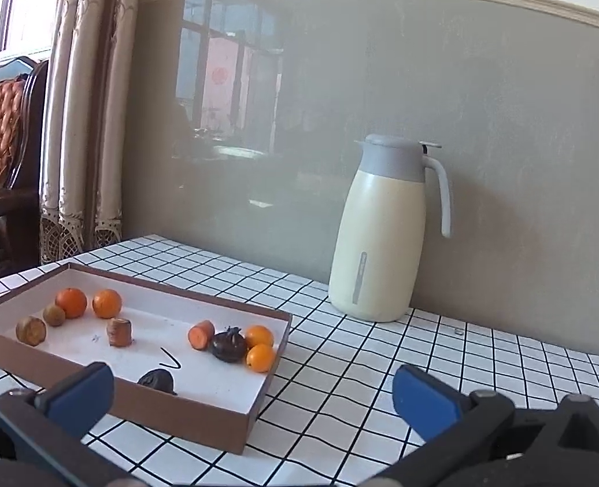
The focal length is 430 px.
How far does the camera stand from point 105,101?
2.677ft

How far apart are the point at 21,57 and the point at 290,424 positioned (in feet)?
3.919

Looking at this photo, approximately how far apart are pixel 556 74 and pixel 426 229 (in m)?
0.356

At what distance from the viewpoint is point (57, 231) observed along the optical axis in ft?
2.777

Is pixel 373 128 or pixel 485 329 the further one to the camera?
pixel 373 128

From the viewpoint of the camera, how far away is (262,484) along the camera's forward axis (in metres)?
0.305

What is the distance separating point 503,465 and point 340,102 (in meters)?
0.732

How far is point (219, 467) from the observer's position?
0.315 meters

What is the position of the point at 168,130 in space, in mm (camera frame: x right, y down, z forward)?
(-278, -247, 878)

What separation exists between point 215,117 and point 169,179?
0.580 feet

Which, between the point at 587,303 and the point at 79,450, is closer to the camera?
the point at 79,450

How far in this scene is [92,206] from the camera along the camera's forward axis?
34.59 inches

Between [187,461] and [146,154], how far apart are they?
750 mm

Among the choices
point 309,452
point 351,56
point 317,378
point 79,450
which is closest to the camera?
point 79,450

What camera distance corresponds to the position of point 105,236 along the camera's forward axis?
89.6cm

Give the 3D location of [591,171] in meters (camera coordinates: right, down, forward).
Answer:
(0.485, -0.123, 0.585)

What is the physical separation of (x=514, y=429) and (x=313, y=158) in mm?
716

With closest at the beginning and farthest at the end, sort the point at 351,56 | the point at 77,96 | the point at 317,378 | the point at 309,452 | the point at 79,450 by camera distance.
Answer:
1. the point at 79,450
2. the point at 309,452
3. the point at 317,378
4. the point at 351,56
5. the point at 77,96

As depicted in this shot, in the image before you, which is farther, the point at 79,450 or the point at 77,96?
the point at 77,96

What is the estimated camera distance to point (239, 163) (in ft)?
2.712

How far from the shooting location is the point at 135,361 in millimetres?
437

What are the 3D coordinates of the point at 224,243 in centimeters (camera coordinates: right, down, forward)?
(-15.3, -0.1, 86.8)

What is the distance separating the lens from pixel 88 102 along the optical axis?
802 mm
